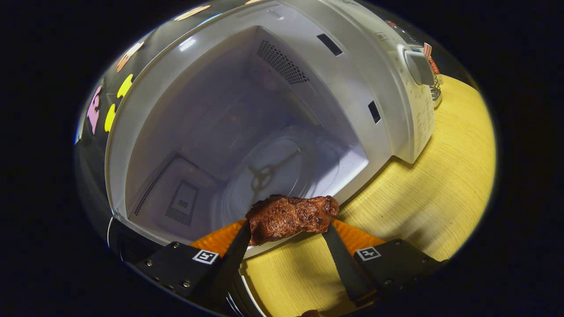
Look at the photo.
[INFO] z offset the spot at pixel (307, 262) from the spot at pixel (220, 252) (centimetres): 5.9
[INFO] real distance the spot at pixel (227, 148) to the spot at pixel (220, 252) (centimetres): 24.0
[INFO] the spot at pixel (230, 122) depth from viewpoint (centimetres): 24.6
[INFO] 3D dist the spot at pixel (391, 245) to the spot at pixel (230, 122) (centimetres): 29.6
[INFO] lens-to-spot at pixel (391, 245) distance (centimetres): 6.2
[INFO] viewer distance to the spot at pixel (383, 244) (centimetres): 6.6
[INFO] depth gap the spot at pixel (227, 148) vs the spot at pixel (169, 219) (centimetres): 12.8
